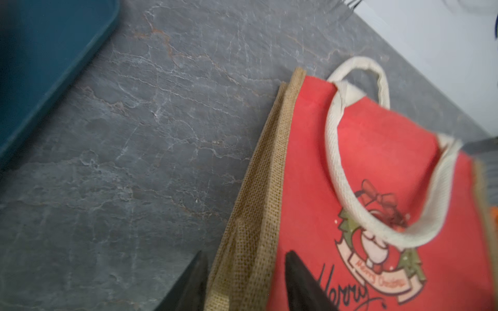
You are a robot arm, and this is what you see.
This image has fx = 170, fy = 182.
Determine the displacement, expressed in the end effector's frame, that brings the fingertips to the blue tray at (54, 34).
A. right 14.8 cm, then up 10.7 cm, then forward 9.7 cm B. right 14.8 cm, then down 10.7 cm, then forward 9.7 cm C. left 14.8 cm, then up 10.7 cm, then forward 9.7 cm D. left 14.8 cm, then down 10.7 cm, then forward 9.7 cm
C

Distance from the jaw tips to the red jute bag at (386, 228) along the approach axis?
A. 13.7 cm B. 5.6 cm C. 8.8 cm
B

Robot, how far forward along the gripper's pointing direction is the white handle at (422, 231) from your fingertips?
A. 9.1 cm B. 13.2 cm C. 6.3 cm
C

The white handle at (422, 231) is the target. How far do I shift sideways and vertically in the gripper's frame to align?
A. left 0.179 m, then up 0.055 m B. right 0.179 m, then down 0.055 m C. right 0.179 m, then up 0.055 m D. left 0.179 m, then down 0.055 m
B

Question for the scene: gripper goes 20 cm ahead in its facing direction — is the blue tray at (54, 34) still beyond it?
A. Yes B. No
B

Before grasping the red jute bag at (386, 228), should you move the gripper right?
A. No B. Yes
B

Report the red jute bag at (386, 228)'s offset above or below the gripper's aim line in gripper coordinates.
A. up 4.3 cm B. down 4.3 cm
B

